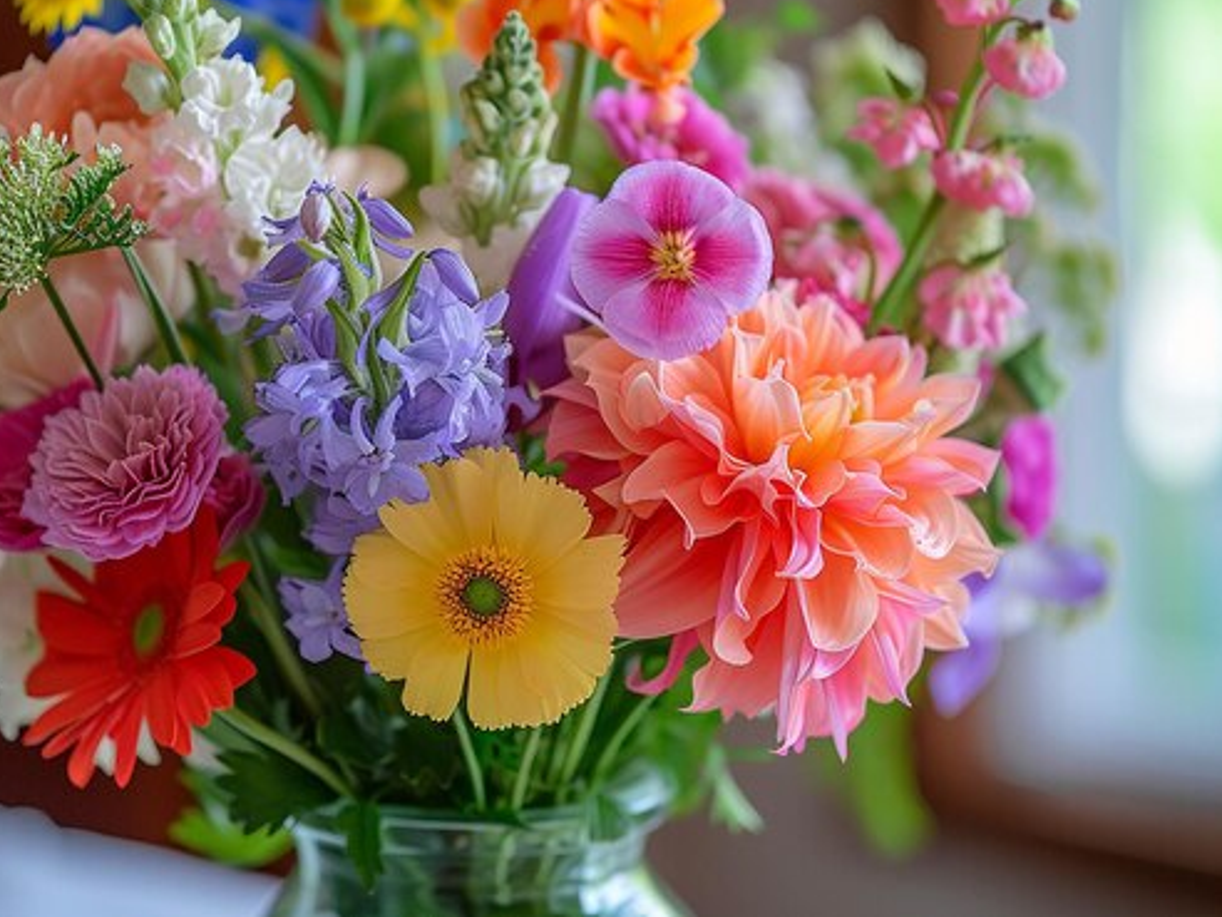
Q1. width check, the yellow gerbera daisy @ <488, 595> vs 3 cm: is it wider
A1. yes

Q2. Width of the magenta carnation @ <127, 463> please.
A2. roughly 5.8 cm

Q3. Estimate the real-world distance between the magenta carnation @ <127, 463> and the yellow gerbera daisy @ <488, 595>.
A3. roughly 10.1 cm

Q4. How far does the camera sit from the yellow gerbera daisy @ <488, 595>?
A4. roughly 66.2 cm

